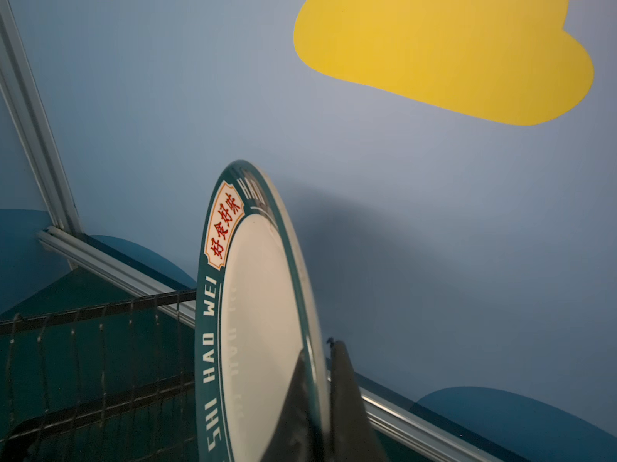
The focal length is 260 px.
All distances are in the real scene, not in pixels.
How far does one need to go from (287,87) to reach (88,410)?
48.8 cm

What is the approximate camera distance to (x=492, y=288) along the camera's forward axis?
303mm

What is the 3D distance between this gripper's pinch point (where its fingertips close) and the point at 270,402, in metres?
0.090

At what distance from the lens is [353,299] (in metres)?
0.390

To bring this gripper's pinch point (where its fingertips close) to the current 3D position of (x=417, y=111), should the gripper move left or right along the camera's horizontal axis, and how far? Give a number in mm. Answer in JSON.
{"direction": "right", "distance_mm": 106}

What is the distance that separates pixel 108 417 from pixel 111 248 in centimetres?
32.6

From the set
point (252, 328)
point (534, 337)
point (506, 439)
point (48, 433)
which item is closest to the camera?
point (252, 328)

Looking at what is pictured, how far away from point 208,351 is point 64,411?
1.036 ft

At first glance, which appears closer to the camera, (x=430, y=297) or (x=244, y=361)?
(x=244, y=361)

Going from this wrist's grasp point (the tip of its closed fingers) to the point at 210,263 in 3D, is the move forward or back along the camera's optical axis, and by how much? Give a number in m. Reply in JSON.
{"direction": "forward", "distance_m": 0.135}

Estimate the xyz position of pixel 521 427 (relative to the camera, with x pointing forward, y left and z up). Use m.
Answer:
(0.385, -0.304, -0.262)

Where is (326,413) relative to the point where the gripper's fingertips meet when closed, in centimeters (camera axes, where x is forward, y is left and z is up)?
(-2.9, -0.4, 0.0)

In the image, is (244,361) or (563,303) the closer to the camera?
(244,361)

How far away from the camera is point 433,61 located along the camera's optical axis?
221 mm

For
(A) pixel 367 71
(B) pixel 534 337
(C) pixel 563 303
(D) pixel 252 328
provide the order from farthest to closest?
(B) pixel 534 337
(C) pixel 563 303
(A) pixel 367 71
(D) pixel 252 328

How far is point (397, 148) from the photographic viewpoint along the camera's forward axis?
26.8cm

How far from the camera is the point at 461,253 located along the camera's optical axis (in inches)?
11.67

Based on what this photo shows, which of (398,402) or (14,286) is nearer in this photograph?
(398,402)

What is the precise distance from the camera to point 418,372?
0.410m

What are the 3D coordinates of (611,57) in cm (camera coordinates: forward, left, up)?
(18.1, -22.7, 12.1)

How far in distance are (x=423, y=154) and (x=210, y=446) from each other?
0.288m

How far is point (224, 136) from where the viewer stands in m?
0.344

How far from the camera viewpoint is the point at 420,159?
264 mm

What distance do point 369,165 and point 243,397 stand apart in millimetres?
232

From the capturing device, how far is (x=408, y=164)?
27.2cm

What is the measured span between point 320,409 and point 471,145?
261 mm

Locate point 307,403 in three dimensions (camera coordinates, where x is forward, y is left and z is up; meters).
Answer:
(0.071, 0.000, -0.042)
